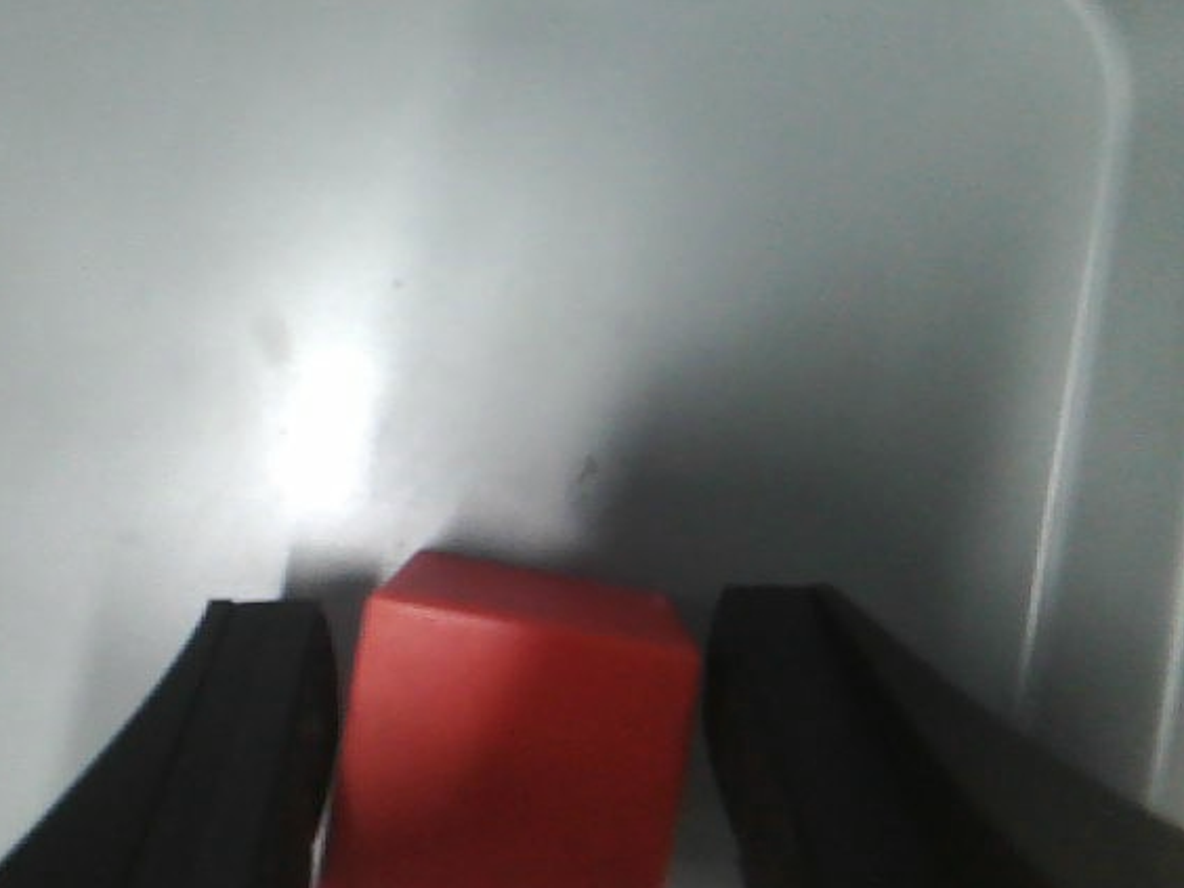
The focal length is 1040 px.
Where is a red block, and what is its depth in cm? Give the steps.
Position in the image: (517, 737)
Edge pixels: (344, 731), (680, 786)
Size in the image = sqrt((680 - 344)**2 + (786 - 731)**2) = 340 px
Actual size ~ 3.4 cm
Distance = focal length * actual size / size in the image = 1040 * 3.4 / 340 = 10.4 cm
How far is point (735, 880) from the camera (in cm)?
13.3
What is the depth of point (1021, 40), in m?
0.143
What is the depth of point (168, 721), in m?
0.089
